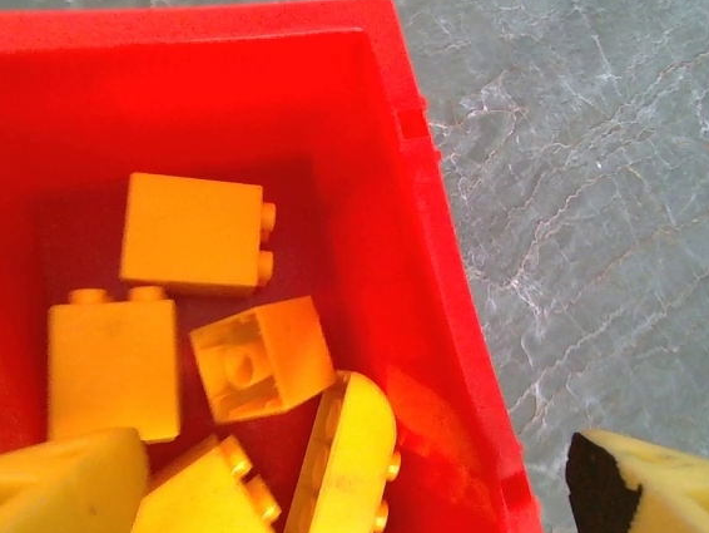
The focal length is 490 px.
- distance from camera to the point at (650, 490) in inches?
- approximately 2.7 inches
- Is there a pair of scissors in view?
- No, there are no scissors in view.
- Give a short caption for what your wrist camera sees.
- Toy bricks in a red bin
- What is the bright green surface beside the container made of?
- It's grey, with a veined, stone-like look.
